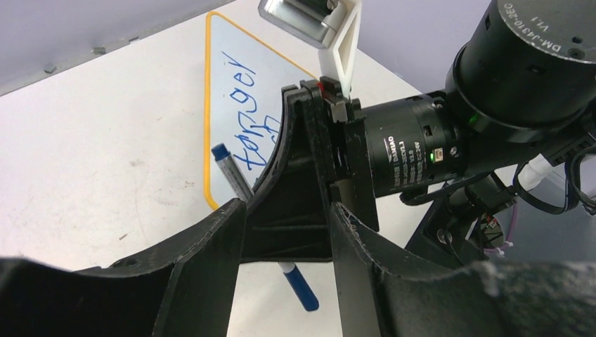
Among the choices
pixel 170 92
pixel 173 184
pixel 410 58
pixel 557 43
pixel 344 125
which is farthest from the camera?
pixel 410 58

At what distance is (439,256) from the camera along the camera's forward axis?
21.39 inches

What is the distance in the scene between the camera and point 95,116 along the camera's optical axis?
0.55 m

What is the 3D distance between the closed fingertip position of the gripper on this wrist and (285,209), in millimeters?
29

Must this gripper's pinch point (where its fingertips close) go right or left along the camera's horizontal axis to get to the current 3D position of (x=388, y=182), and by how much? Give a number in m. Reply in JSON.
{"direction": "right", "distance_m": 0.056}

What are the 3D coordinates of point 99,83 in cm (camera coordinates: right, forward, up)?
(-38.5, 58.9, 17.4)

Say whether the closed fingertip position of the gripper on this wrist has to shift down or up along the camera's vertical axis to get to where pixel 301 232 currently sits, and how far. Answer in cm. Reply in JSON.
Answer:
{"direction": "down", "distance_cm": 1.9}

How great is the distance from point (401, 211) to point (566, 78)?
1.611 feet

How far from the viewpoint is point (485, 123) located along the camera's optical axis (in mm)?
149

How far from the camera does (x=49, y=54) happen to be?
23.46 inches

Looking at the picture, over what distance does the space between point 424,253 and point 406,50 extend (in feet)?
1.72

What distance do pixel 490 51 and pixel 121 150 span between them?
554mm

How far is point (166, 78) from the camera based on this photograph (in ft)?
2.06

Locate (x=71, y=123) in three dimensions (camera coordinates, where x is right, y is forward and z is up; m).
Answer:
(-0.397, 0.530, 0.087)

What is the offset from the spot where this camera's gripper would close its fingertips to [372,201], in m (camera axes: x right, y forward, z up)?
(0.045, 0.010, 0.002)

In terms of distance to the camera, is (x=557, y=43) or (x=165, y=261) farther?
(x=557, y=43)

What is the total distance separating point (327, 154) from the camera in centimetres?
15.5

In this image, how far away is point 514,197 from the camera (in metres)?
0.47

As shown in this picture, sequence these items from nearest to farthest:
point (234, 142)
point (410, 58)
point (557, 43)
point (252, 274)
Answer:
point (557, 43) → point (234, 142) → point (252, 274) → point (410, 58)

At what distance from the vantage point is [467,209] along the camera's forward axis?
0.56 m

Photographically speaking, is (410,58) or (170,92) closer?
(170,92)

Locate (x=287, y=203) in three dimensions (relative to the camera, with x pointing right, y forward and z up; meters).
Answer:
(-0.005, 0.176, -0.018)

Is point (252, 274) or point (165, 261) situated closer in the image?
point (165, 261)

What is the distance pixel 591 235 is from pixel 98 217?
0.96m

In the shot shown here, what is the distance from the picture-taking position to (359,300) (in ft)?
0.24

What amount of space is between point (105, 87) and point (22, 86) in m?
0.14

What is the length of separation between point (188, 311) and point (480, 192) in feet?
1.77
